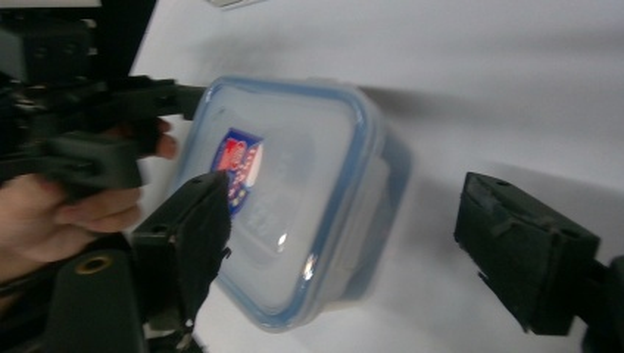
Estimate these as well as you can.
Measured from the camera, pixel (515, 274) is 0.071 m away.
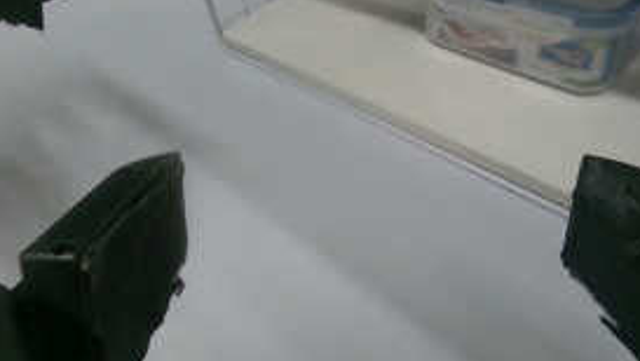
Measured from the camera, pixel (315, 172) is 0.275 m away.
